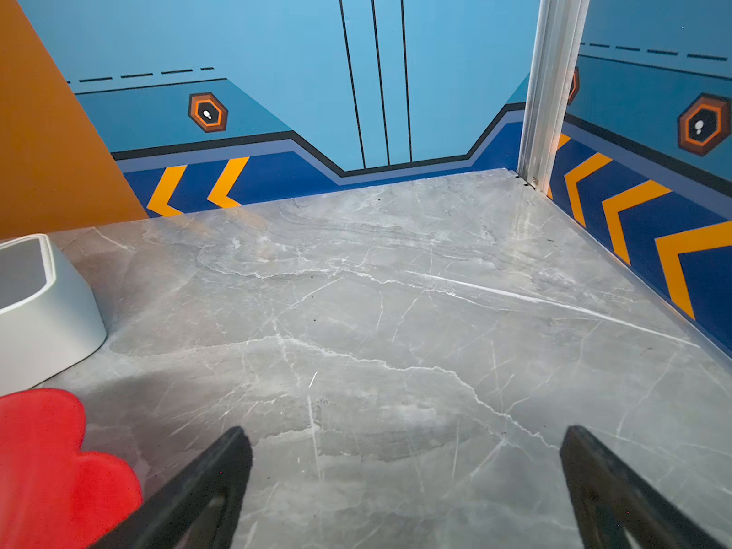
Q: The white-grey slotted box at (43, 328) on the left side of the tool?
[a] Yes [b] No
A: [a] Yes
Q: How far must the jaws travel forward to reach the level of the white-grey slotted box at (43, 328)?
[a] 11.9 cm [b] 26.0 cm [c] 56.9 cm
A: [a] 11.9 cm
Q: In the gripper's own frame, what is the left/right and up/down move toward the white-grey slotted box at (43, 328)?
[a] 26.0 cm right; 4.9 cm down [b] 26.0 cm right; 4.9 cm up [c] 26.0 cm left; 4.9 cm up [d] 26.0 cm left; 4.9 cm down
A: [d] 26.0 cm left; 4.9 cm down
